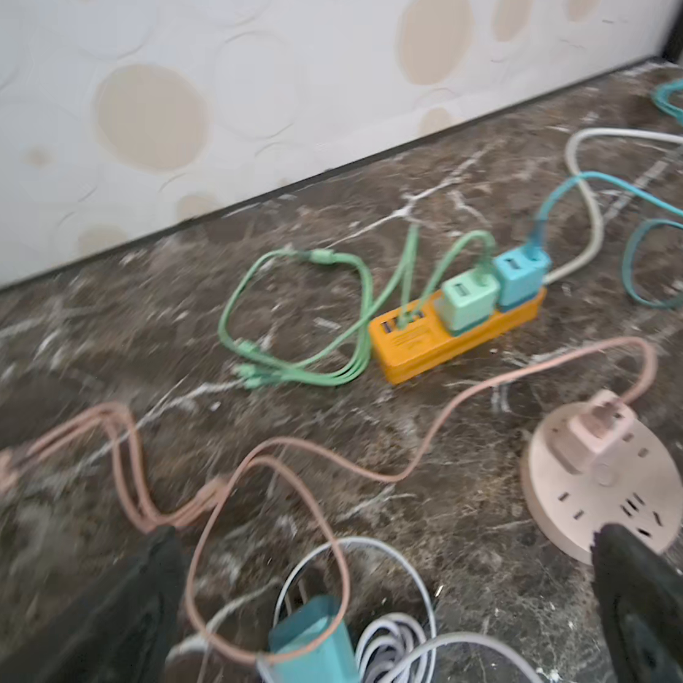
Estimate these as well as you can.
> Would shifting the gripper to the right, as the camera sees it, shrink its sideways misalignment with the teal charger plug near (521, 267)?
yes
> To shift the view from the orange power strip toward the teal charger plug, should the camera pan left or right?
right
